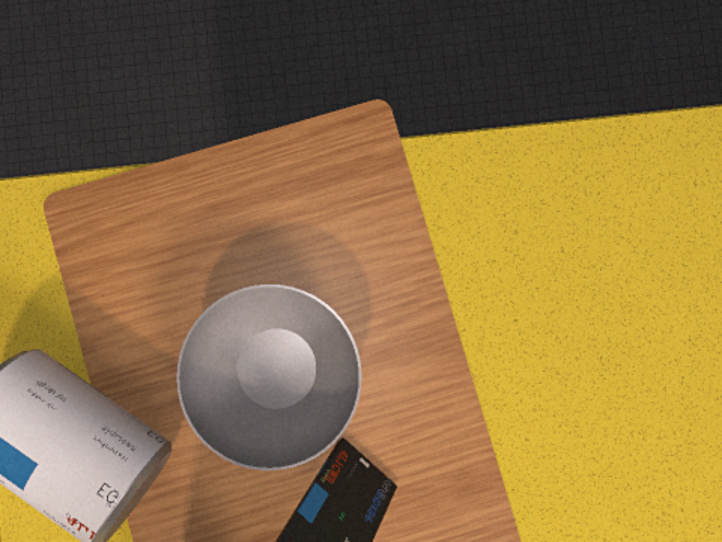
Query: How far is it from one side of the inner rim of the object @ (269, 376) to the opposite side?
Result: roughly 4 inches
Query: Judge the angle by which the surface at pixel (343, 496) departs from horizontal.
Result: roughly 55 degrees
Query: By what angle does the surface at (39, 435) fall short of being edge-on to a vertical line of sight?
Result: roughly 73 degrees
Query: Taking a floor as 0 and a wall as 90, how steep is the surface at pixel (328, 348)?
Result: roughly 39 degrees
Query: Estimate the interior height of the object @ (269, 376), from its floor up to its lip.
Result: roughly 2 inches
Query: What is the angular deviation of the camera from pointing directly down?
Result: roughly 3 degrees
